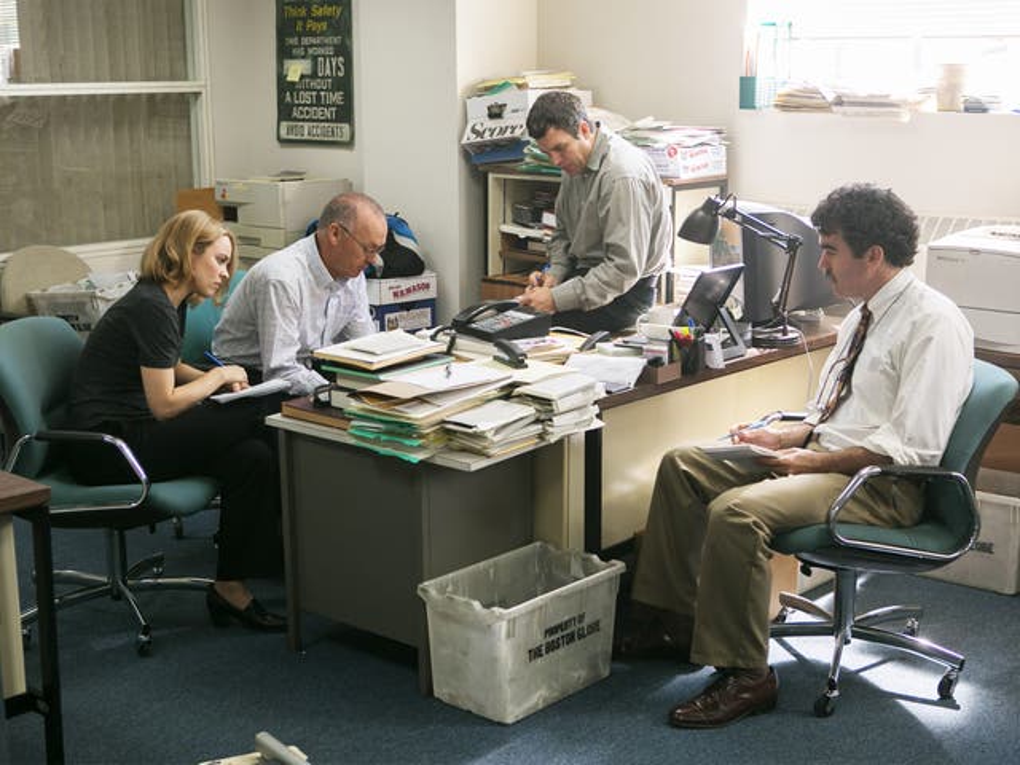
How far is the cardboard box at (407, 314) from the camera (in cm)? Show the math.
Endpoints: (372, 318), (436, 313)
Real size ≈ 27.5 cm
Apparent size = √((436 − 372)² + (318 − 313)²) = 64 px
Focal length ≈ 1300 px
Distance from the camera = focal length × real size ÷ apparent size = 1300 × 27.5 ÷ 64 = 558.6 cm
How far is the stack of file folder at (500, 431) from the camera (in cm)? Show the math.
Endpoints: (447, 446), (539, 413)
Real size ≈ 22.8 cm
Apparent size = √((539 − 447)² + (446 − 413)²) = 98 px
Distance from the camera = focal length × real size ÷ apparent size = 1300 × 22.8 ÷ 98 = 302.4 cm
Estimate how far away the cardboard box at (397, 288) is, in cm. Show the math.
Endpoints: (368, 294), (437, 283)
Real size ≈ 29.9 cm
Apparent size = √((437 − 368)² + (294 − 283)²) = 70 px
Distance from the camera = focal length × real size ÷ apparent size = 1300 × 29.9 ÷ 70 = 555.3 cm
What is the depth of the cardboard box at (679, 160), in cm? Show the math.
Endpoints: (643, 150), (727, 150)
Real size ≈ 32.4 cm
Apparent size = 727 − 643 = 84 px
Distance from the camera = focal length × real size ÷ apparent size = 1300 × 32.4 ÷ 84 = 501.4 cm
